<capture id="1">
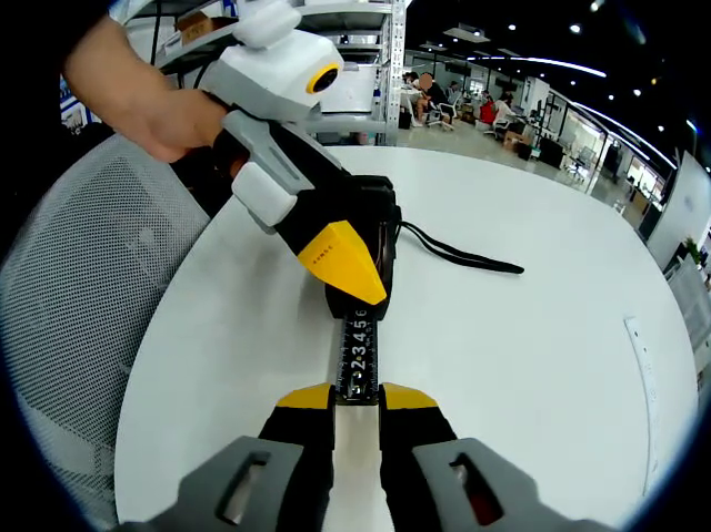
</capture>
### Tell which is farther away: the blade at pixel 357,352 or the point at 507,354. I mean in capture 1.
The point at 507,354.

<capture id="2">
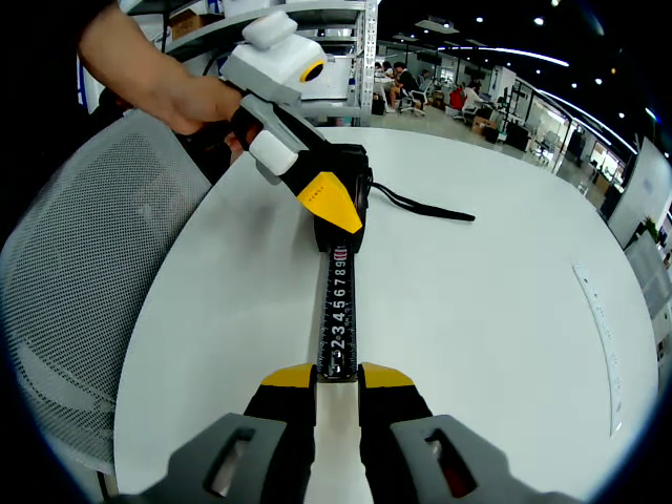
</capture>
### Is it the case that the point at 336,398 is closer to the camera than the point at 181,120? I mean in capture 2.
Yes.

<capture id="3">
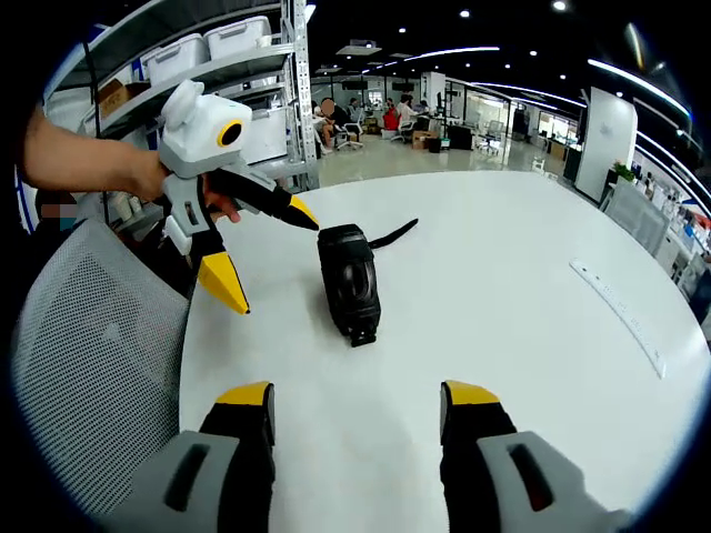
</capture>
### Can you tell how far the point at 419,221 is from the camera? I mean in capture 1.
26 cm.

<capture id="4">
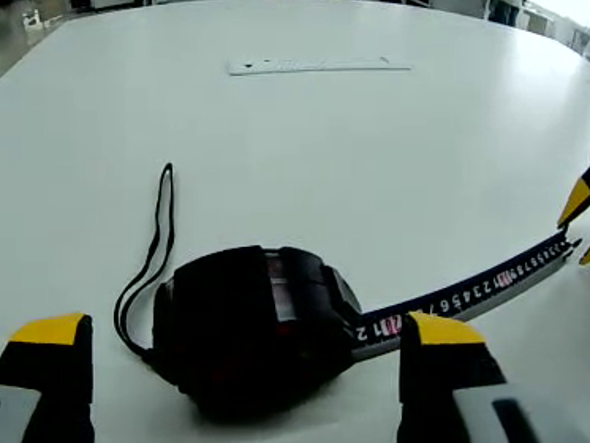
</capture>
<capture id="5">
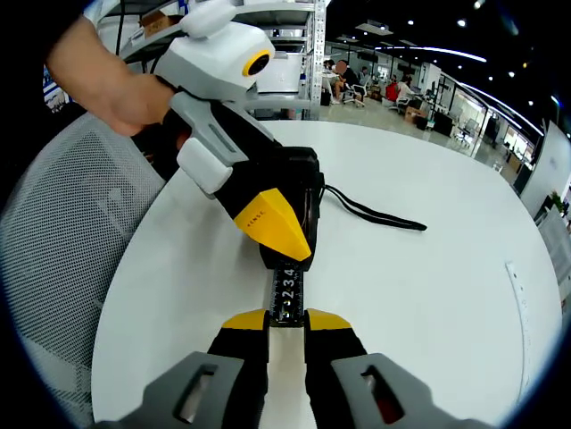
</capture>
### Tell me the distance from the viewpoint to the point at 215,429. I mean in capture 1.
11 cm.

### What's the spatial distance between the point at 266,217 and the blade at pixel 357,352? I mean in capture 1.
10 cm.

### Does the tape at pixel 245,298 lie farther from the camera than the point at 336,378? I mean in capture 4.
No.

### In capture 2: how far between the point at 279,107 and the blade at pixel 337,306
21 cm.

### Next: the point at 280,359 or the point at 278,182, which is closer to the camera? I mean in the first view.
The point at 278,182.

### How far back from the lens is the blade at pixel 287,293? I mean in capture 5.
12 cm.

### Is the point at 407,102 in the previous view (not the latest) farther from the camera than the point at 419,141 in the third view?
No.

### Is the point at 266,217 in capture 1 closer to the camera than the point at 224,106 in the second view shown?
Yes.

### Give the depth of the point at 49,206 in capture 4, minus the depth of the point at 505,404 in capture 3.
7 cm.

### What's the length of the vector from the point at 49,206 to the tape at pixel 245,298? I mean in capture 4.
22 cm.

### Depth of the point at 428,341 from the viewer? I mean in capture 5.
11 cm.

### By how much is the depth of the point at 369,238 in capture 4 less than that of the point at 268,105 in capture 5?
57 cm.

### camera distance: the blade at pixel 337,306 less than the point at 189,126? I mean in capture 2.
Yes.

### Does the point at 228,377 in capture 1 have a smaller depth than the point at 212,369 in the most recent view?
No.

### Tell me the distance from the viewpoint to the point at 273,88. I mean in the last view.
90 cm.

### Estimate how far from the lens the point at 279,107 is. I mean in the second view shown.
19 cm.

